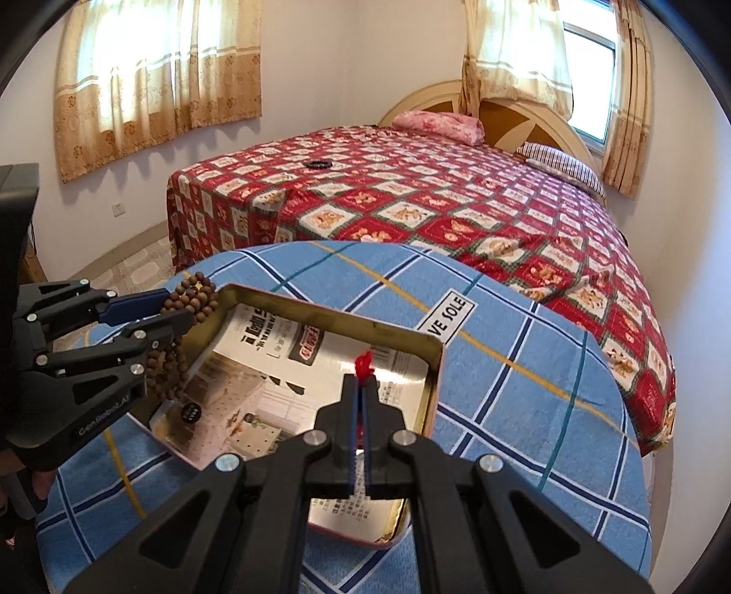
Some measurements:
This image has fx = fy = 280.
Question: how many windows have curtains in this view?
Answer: Two windows

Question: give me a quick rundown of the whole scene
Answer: It's a bedroom with a large bed under a red patterned cover, next to a table or surface with a blue plaid cloth. An open tin lined with printed paper sits on the cloth, and a black gripper on the left is holding a string of brown beads. Light-coloured curtains hang at the windows.

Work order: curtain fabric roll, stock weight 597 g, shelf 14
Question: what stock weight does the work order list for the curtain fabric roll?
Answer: The work order lists a stock weight of 597 g.

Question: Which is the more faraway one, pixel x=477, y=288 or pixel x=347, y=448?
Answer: pixel x=477, y=288

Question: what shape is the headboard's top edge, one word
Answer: Curved

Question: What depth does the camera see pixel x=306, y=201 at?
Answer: 51.0 centimeters

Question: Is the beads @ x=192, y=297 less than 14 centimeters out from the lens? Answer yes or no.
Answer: no

